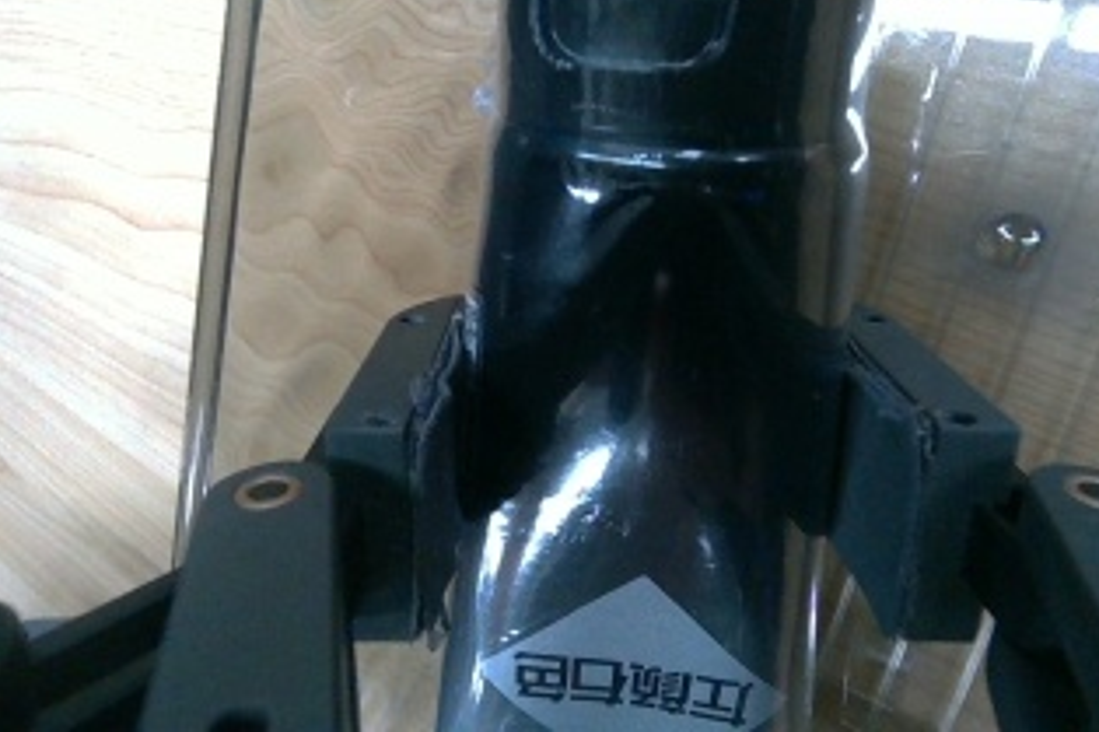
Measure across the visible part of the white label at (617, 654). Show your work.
Physical size ~ 2.4 cm
Endpoints: (491, 654), (729, 654)
Size in the image = 729 - 491 = 238 px
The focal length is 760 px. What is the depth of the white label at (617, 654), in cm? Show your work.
Depth = focal length * physical size / size in the image = 760 * 2.4 / 238 = 7.7 cm
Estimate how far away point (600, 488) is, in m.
0.075
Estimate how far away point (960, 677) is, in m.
0.123
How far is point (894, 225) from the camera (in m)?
0.119
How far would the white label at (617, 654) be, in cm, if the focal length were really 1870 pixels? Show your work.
Depth = focal length * physical size / size in the image = 1870 * 2.4 / 238 = 18.9 cm
